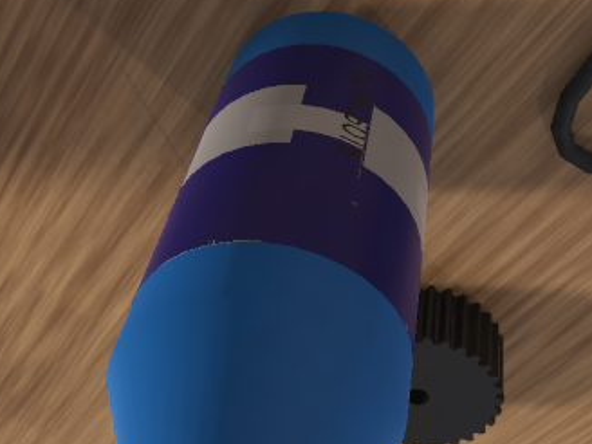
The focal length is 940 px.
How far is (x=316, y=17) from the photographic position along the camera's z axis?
0.21 m

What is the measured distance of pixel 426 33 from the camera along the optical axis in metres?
0.21

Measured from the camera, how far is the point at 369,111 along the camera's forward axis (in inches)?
7.25

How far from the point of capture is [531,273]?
0.813ft

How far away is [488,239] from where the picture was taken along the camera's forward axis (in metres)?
0.24

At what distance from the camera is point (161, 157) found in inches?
9.58

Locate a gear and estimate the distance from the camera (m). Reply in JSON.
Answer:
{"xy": [453, 372], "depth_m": 0.247}

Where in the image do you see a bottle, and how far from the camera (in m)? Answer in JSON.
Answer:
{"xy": [271, 314], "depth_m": 0.138}

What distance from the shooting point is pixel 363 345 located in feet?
0.47
